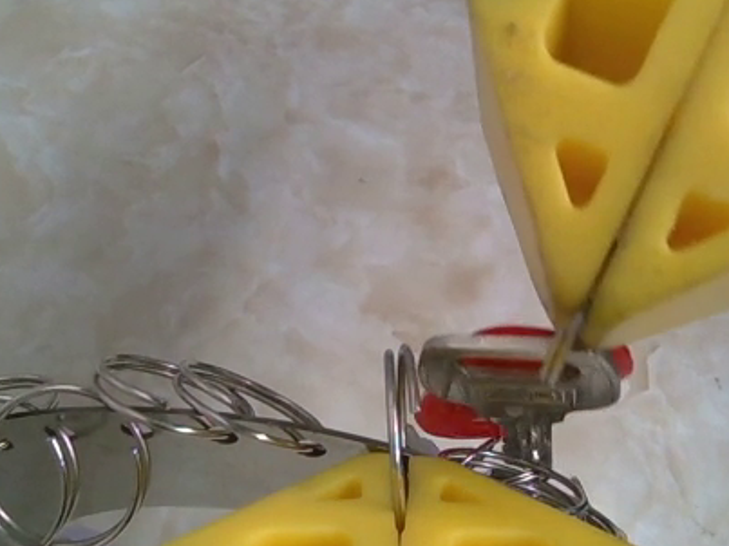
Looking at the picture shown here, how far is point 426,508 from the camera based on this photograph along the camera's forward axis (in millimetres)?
77

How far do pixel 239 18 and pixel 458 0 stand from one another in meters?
0.157

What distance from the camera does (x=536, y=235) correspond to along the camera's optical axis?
7.1 centimetres

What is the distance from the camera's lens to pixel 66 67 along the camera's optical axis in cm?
38.3

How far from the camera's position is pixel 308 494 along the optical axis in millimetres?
81

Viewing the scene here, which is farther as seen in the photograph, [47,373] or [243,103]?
[243,103]

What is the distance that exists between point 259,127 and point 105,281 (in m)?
0.121

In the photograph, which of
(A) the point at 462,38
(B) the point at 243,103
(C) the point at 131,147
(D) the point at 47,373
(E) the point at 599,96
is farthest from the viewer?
(A) the point at 462,38

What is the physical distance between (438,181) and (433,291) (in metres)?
0.074

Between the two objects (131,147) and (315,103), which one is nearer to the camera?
(131,147)

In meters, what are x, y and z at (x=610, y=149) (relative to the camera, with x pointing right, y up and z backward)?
(0.024, 0.012, -0.067)

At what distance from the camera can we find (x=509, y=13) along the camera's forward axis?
69 millimetres

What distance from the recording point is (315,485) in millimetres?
83

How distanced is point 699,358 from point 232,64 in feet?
0.958

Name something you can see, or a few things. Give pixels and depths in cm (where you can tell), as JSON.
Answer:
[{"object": "table", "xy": [100, 122], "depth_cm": 36.1}, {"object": "red key", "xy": [527, 375]}]

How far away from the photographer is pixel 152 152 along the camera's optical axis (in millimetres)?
353

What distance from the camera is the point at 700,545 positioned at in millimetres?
267

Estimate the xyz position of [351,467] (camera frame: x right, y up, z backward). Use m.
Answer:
(-0.001, -0.024, -0.088)
